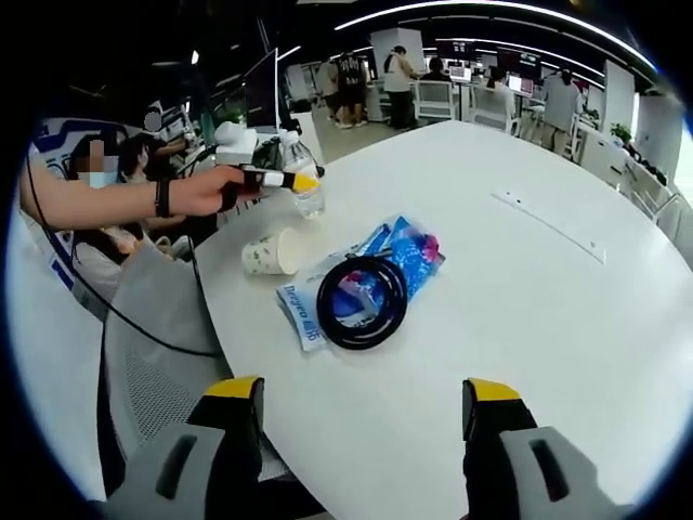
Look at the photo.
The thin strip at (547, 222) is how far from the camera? Close to 336 mm.
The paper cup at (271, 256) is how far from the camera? Close to 315 mm.
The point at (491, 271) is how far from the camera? Close to 294 mm.
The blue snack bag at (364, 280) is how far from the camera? Close to 275 mm.
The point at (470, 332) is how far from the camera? Close to 245 mm.
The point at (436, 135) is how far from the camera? Close to 694 mm.
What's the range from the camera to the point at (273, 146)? Roughly 504 mm.
